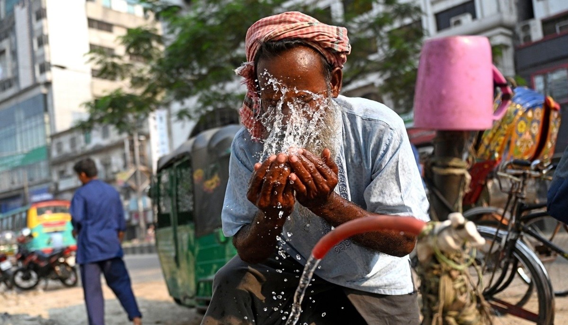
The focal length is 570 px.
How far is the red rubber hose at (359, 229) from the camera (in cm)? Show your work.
Opposite edges: (312, 249), (425, 222)
Real span ≈ 21.2 cm
Span in the image = √((425 - 312)² + (249 - 222)²) = 116 px
Distance from the camera = focal length · real span / span in the image = 570 · 21.2 / 116 = 104.2 cm
